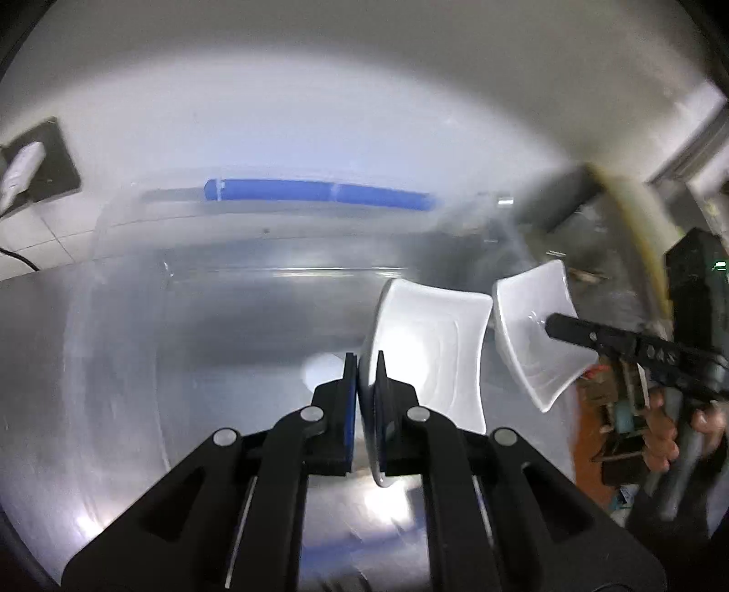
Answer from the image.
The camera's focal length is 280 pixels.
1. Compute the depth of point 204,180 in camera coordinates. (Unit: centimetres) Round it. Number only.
20
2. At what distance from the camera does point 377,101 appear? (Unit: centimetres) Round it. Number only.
18
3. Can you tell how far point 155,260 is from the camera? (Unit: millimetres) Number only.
278
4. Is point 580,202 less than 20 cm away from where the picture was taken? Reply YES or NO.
NO
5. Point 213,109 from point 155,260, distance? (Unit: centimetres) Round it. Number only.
22
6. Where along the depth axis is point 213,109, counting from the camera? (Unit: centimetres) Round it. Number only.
15
